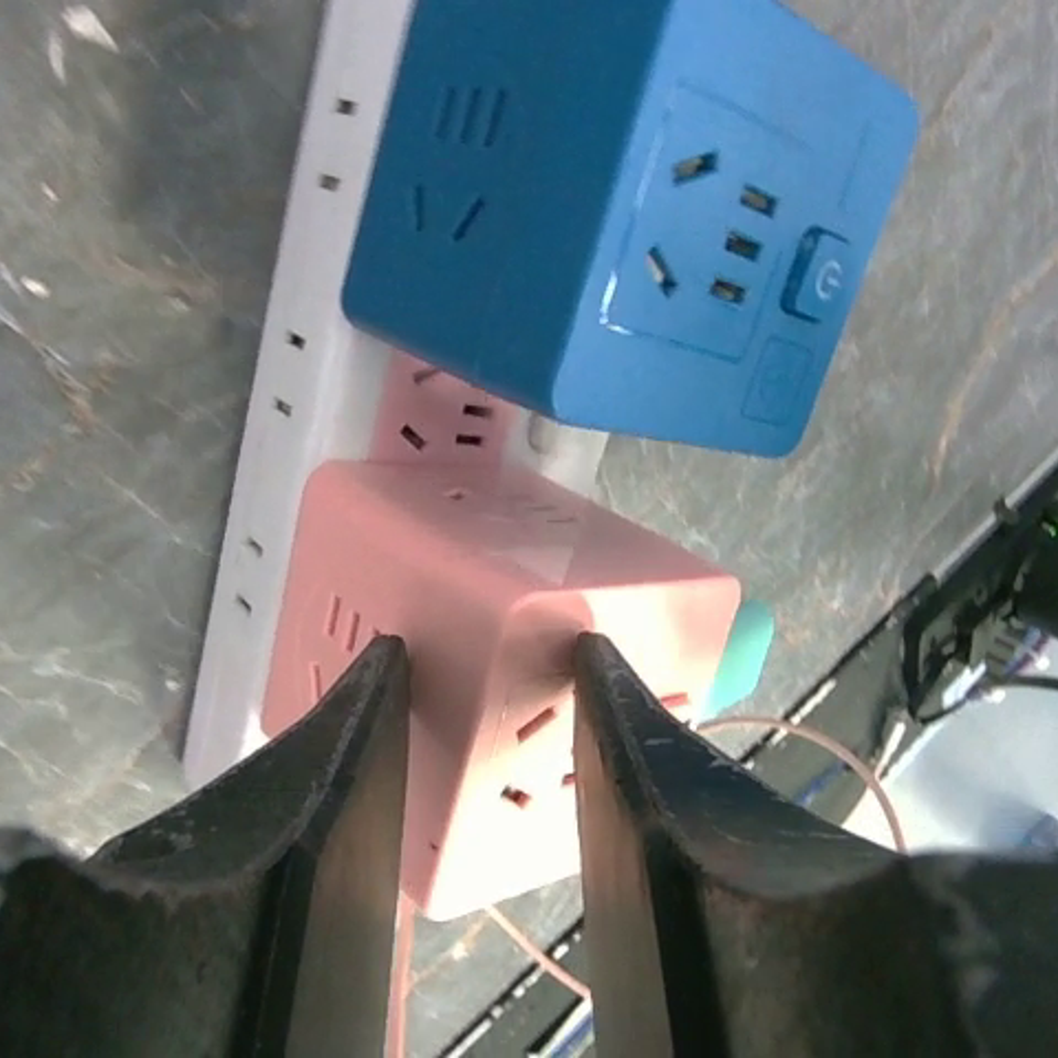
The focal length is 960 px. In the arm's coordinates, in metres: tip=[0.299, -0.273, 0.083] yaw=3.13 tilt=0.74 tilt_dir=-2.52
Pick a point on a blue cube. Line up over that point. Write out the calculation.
Blue cube: at (644, 155)
Spot straight below the gripper: (487, 650)
Offset right in the image ≈ 0.016 m
Offset up in the image ≈ 0.072 m
Image right, in the arm's axes = (cos(yaw), sin(yaw)) = (cos(3.13), sin(3.13)) = (-1.000, 0.012)
Image up, in the arm's axes = (-sin(yaw), cos(yaw)) = (-0.012, -1.000)
Move = offset right × image right + offset up × image up = 0.016 × (-1.000, 0.012) + 0.072 × (-0.012, -1.000) = (-0.017, -0.072) m
Goal = tip + move = (0.299, -0.273) + (-0.017, -0.072) = (0.282, -0.345) m
Distance to move = √((-0.017)² + (-0.072)²) = 0.074 m
Lined up before the move (within 0.02 m)? 0.074 ≥ 0.02, so no
